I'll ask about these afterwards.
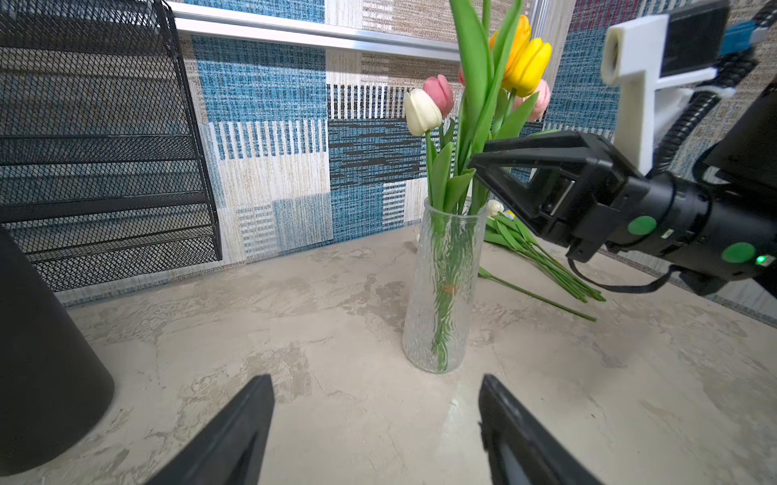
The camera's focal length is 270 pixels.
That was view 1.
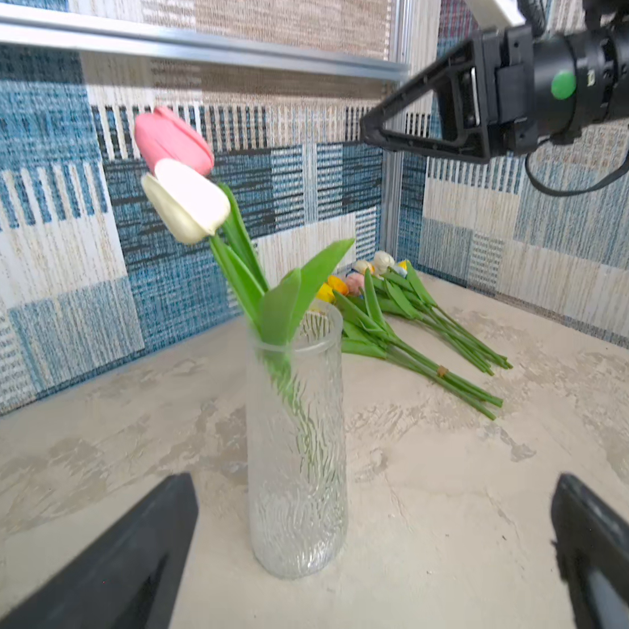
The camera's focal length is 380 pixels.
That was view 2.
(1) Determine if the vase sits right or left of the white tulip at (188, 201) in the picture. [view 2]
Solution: Right
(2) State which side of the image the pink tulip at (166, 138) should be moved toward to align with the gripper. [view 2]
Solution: Right
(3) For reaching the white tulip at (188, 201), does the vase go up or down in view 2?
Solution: Up
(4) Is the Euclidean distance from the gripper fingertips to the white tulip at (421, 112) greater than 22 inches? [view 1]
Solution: Nope
